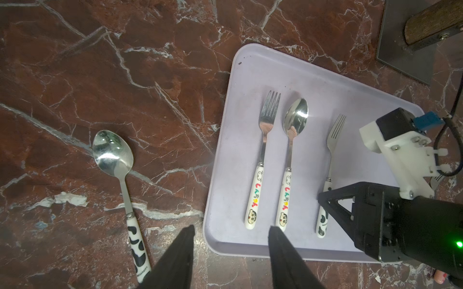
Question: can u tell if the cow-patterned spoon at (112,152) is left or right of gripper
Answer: Left

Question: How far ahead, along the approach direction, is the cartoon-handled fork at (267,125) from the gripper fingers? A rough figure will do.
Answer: ~16 cm

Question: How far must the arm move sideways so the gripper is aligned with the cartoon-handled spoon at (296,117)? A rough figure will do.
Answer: Right 9 cm

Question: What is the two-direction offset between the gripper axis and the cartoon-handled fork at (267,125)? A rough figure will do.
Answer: Right 5 cm, then up 0 cm

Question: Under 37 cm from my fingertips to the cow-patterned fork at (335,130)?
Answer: Yes

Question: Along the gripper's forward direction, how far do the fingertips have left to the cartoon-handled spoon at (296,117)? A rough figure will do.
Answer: ~16 cm

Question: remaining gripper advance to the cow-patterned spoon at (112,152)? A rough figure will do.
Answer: ~9 cm

